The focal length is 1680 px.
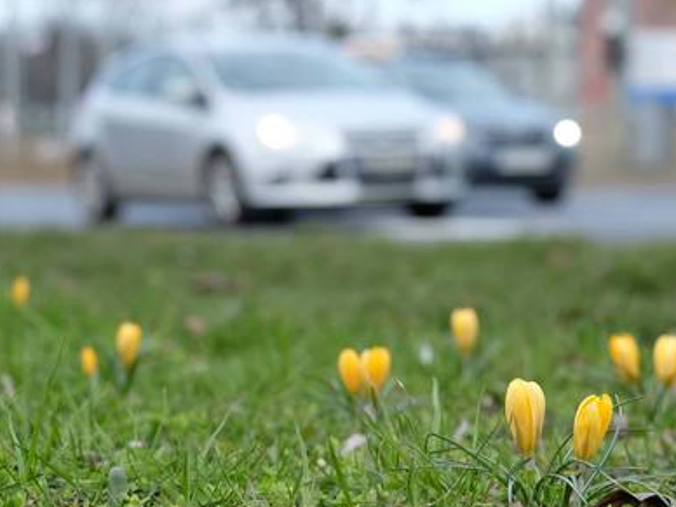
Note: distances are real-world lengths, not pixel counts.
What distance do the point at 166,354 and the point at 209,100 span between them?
796 centimetres

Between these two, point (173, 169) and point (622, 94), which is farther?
point (622, 94)

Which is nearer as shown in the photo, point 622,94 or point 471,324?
point 471,324

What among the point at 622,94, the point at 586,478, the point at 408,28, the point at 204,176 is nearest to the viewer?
the point at 586,478

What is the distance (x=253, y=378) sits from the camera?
4.17m

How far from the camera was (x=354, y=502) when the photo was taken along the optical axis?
2475 mm

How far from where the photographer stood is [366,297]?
6.29 metres

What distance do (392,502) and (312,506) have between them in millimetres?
122

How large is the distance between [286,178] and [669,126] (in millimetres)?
19552

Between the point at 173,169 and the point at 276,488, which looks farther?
the point at 173,169

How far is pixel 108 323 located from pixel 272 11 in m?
24.9

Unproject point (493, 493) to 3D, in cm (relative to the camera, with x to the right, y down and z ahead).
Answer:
(24, 37, 258)

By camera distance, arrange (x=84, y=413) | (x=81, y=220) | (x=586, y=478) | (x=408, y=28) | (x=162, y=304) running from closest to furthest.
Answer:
(x=586, y=478) → (x=84, y=413) → (x=162, y=304) → (x=81, y=220) → (x=408, y=28)

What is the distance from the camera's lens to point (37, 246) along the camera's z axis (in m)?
9.03

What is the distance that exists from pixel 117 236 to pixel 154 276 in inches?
110

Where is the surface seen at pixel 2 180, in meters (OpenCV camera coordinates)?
(-7.16, -1.57, 36.20)

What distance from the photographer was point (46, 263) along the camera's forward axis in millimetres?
7909

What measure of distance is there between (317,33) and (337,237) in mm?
19525

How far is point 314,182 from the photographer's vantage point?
1188cm

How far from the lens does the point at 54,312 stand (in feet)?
17.0

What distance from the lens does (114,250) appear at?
28.8ft

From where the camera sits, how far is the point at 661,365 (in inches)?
136

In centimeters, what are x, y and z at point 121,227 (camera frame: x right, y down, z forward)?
(-144, -17, 1126)
